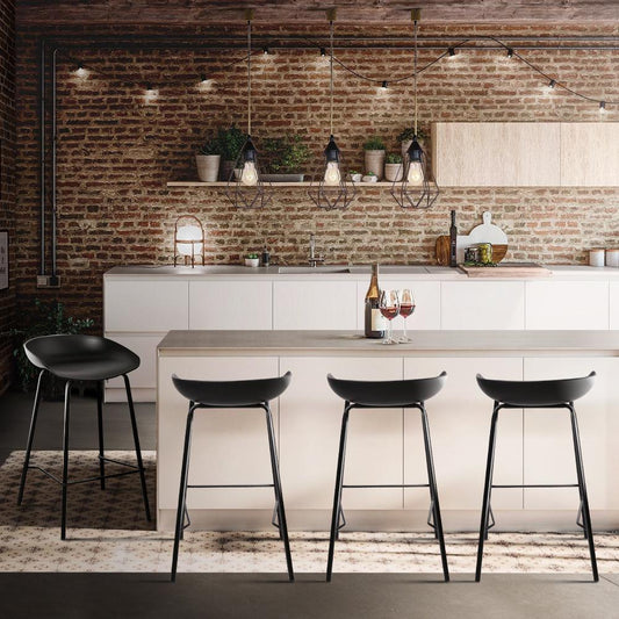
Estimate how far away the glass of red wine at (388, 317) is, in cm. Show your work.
Endpoints: (388, 290), (391, 344)
Actual span ≈ 26.6 cm
Span in pixels = √((391 − 388)² + (344 − 290)²) = 54 px
Focal length ≈ 960 px
Distance = focal length × actual span ÷ span in pixels = 960 × 26.6 ÷ 54 = 472.9 cm
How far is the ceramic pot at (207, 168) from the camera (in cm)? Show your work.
Endpoints: (208, 154), (208, 182)
Actual span ≈ 24.4 cm
Span in pixels = 182 − 154 = 28 px
Distance = focal length × actual span ÷ span in pixels = 960 × 24.4 ÷ 28 = 836.6 cm
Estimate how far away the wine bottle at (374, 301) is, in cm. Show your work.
Endpoints: (375, 263), (375, 339)
Actual span ≈ 39.8 cm
Span in pixels = 339 − 263 = 76 px
Distance = focal length × actual span ÷ span in pixels = 960 × 39.8 ÷ 76 = 502.7 cm
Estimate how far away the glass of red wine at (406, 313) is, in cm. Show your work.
Endpoints: (408, 289), (405, 342)
Actual span ≈ 26.7 cm
Span in pixels = √((408 − 405)² + (342 − 289)²) = 53 px
Distance = focal length × actual span ÷ span in pixels = 960 × 26.7 ÷ 53 = 483.6 cm
